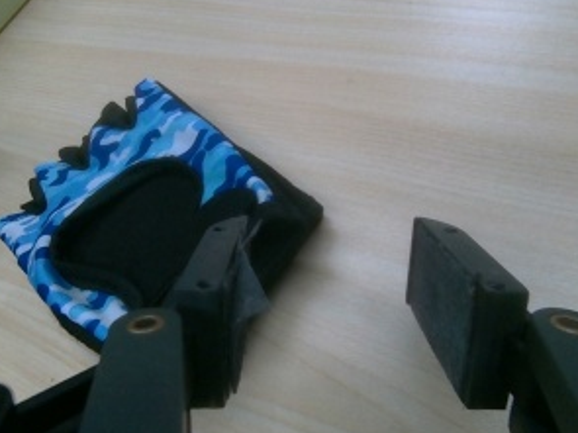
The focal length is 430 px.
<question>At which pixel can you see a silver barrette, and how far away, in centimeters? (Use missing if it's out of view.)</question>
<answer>missing</answer>
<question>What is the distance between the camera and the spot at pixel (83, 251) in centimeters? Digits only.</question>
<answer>16.3</answer>
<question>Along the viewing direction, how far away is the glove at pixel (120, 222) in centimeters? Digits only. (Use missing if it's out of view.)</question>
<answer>16.6</answer>
